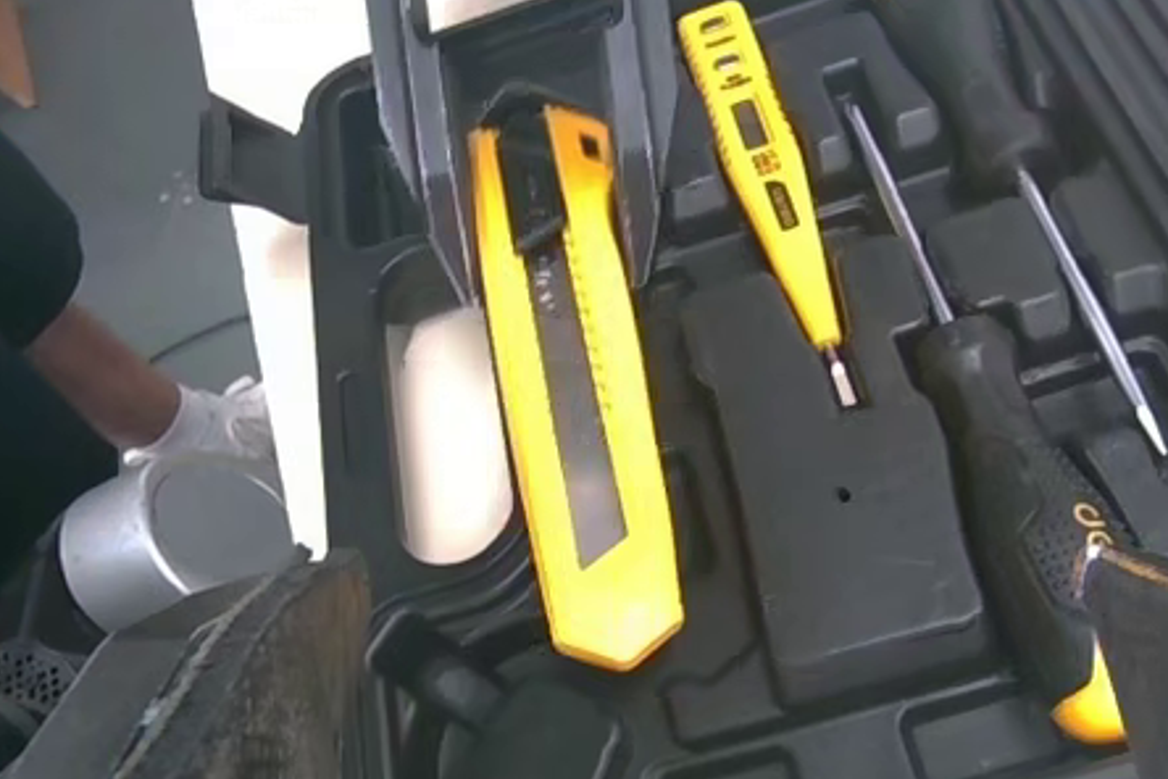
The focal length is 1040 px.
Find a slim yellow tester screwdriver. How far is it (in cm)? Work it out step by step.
Location: (766, 119)
Edge pixels: (750, 218), (811, 195)
Size in the image = √((811 − 750)² + (218 − 195)²) = 65 px
Actual size ≈ 1.5 cm
Distance = focal length × actual size / size in the image = 1040 × 1.5 / 65 = 24.0 cm
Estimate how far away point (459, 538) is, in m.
0.230
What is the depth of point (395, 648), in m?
0.204
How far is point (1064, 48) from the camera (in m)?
0.235
